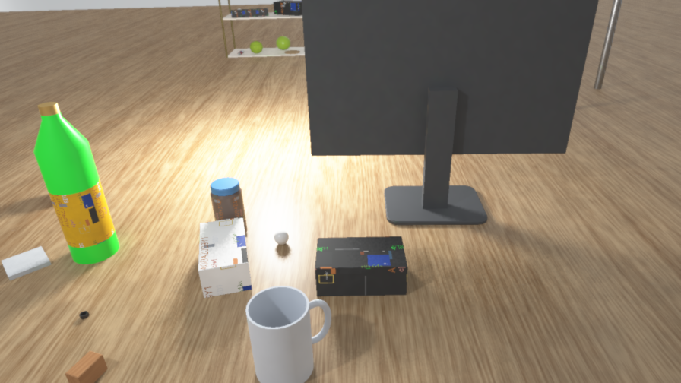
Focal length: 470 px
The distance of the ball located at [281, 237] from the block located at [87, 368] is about 40.4 cm.
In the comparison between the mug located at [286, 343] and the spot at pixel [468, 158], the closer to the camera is the mug located at [286, 343].
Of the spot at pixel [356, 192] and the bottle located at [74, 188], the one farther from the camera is the spot at pixel [356, 192].
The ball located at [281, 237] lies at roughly 94.2 cm from the camera.
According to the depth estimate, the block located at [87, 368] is 65.1 cm from the camera.
